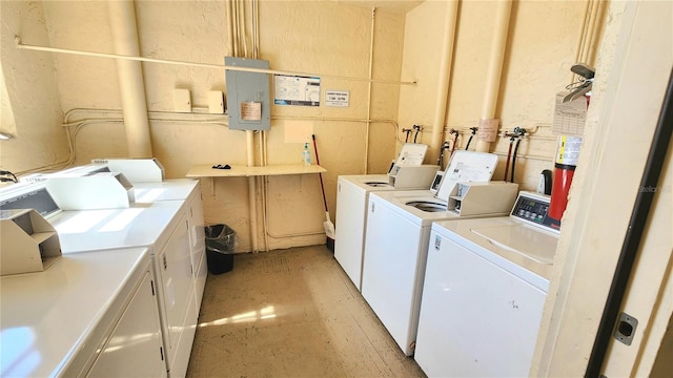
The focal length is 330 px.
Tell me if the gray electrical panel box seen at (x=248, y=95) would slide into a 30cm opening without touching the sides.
No.
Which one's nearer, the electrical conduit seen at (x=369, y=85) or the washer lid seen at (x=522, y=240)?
That's the washer lid.
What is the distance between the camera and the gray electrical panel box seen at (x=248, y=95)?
Looks like 315.9cm.
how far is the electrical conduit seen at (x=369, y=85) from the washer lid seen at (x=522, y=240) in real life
They're about 242.9cm apart.
